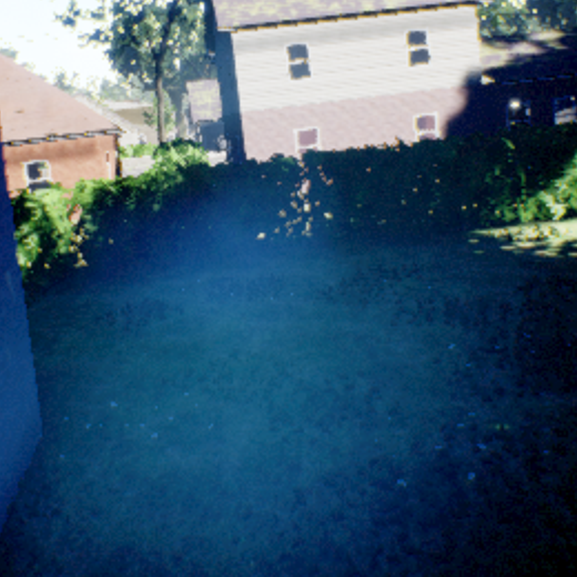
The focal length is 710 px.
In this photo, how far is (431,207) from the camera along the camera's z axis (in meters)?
16.7

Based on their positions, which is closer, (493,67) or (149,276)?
(149,276)

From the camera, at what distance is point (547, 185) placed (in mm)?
16798

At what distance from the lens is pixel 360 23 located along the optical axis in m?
28.1

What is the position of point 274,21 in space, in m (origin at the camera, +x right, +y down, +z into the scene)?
(-0.54, -10.81, 27.24)

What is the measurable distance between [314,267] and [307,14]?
1631 centimetres

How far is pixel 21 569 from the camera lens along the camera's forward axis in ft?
19.3

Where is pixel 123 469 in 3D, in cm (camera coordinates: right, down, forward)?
(-166, 172, 733)

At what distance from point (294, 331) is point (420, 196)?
7.97m

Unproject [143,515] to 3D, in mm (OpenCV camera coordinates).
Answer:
(-1278, 1901, 6494)

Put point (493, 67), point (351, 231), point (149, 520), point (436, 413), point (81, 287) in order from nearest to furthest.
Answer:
point (149, 520) < point (436, 413) < point (81, 287) < point (351, 231) < point (493, 67)

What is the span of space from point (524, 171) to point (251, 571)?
43.7 ft

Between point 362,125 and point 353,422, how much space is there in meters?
22.8

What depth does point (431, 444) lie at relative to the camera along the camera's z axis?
7307 millimetres

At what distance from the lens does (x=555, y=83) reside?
29979mm

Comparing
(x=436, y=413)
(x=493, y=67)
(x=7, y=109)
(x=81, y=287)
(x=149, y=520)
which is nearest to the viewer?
(x=149, y=520)

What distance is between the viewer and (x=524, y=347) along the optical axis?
9454mm

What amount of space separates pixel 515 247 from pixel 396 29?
647 inches

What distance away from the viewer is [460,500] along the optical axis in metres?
6.25

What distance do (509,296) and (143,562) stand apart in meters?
7.81

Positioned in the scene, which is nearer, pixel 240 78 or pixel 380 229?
pixel 380 229

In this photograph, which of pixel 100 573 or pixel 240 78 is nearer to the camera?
pixel 100 573

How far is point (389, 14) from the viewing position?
2783cm
